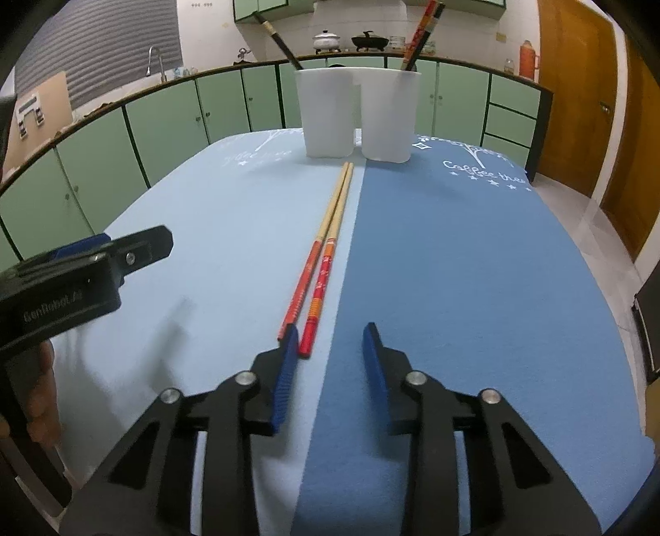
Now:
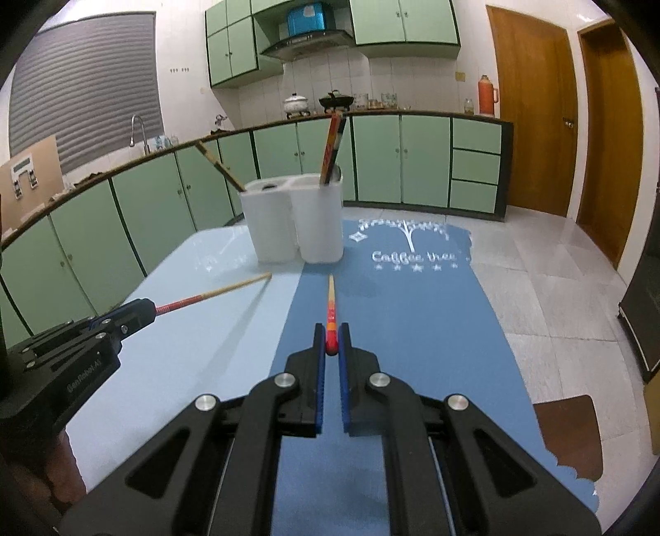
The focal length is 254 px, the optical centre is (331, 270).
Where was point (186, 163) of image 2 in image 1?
[207, 90]
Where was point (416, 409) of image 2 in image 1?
on the gripper
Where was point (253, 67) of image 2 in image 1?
[283, 3]
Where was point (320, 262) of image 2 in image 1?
[384, 160]
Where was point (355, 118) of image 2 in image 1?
[390, 59]
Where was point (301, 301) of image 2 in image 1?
[372, 191]
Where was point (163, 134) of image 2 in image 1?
[182, 66]
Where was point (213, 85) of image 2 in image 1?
[237, 19]
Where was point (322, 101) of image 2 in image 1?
[355, 40]
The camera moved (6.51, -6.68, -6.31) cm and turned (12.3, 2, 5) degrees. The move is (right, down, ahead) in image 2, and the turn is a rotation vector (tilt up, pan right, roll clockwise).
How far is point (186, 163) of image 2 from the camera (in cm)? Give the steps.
Same point in image 1: (207, 90)
Lens distortion: too large to triangulate
Depth by eye ≈ 141.4 cm
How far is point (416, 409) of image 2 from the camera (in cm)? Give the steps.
Same point in image 1: it moves with the camera, so can't triangulate
Depth by eye ≈ 6.2 cm
